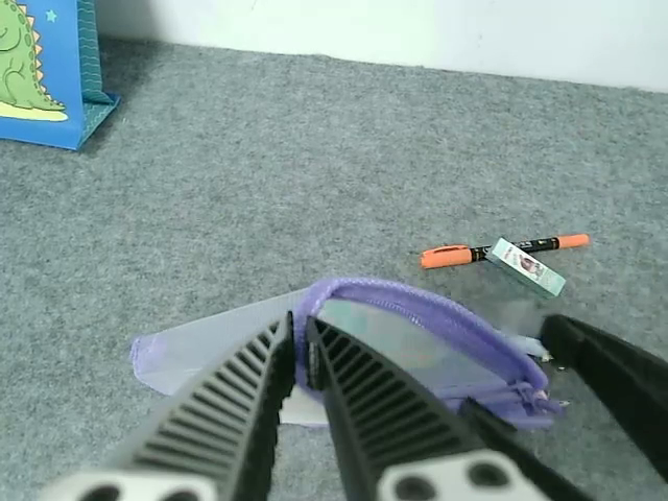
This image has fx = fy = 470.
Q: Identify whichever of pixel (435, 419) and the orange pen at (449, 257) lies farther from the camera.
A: The orange pen at (449, 257)
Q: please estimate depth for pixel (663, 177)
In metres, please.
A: Around 0.358 m
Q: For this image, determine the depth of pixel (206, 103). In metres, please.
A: Around 0.346 m
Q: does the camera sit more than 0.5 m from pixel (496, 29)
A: No
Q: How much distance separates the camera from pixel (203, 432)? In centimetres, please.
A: Around 8.8 cm
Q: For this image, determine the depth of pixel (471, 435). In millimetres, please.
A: Around 86 mm
